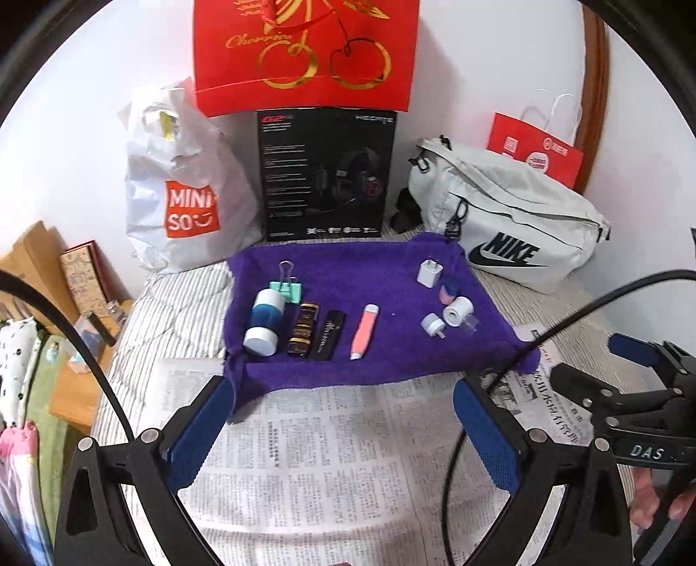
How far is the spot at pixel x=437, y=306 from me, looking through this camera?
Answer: The z-distance from the camera to the spot at pixel x=437, y=306 is 13.9in.
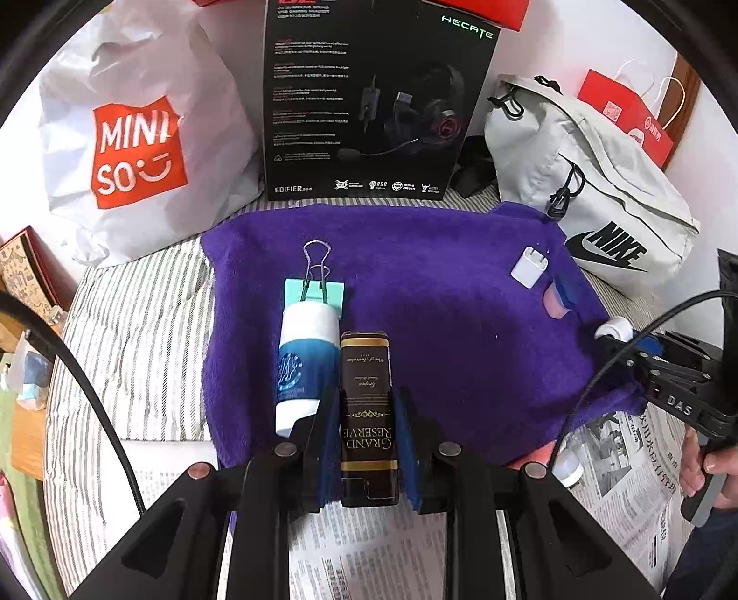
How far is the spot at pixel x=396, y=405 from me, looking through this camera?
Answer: The z-distance from the camera to the spot at pixel x=396, y=405 is 4.2in.
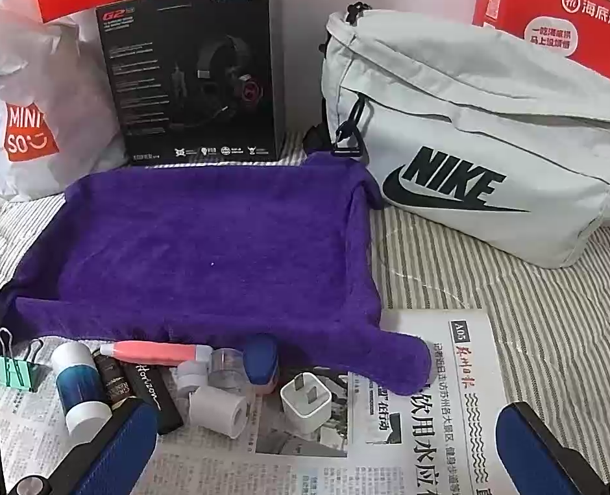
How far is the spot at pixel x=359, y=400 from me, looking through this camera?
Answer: The z-distance from the camera to the spot at pixel x=359, y=400 is 10.1in.
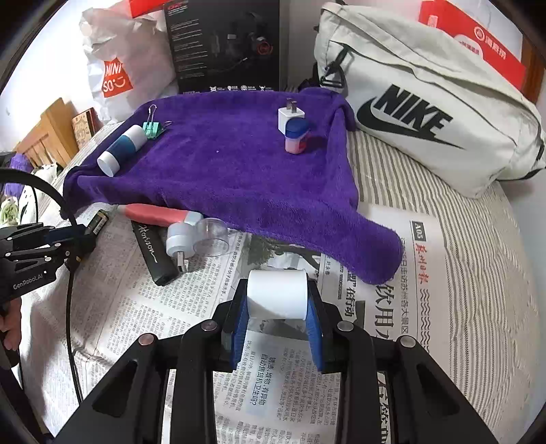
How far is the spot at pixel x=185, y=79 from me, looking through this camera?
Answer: The z-distance from the camera to the spot at pixel x=185, y=79 is 11.8in.
